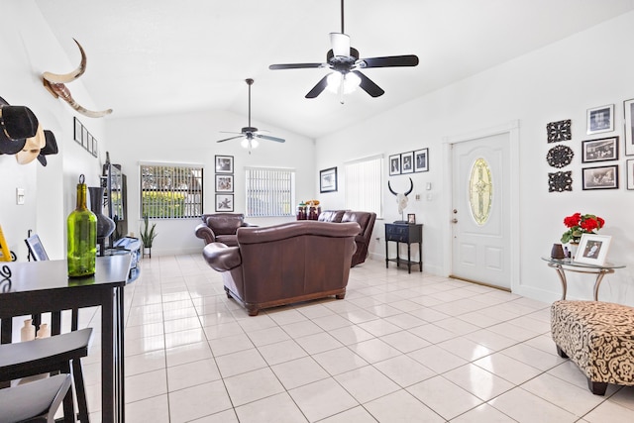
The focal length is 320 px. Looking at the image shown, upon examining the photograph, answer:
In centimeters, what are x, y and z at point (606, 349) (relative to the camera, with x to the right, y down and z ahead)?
(169, 80, 188)

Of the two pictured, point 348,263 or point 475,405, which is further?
point 348,263

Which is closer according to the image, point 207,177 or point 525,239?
point 525,239

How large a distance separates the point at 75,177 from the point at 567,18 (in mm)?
5756

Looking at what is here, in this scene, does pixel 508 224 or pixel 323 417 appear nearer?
pixel 323 417

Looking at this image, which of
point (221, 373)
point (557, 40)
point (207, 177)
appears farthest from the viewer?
point (207, 177)

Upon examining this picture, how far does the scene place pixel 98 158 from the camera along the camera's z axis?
5.71 meters

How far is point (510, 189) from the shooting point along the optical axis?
13.2 feet

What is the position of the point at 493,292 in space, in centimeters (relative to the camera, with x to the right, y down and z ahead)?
(226, 104, 412)

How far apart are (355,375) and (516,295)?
9.30 ft

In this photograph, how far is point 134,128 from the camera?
6.92m

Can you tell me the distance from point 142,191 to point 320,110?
4.27m

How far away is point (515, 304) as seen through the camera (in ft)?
11.9

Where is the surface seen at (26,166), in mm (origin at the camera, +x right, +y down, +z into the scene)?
(-2194, -336, 2430)

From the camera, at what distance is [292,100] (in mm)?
6383

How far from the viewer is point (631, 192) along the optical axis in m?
2.99

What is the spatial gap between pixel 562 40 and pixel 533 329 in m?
3.05

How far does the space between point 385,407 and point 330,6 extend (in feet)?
12.1

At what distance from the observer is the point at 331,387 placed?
6.61 ft

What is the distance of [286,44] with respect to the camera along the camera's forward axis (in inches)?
169

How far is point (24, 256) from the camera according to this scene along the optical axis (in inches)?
93.0

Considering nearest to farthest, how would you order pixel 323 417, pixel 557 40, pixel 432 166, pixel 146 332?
pixel 323 417 → pixel 146 332 → pixel 557 40 → pixel 432 166

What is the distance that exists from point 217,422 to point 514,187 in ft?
13.1
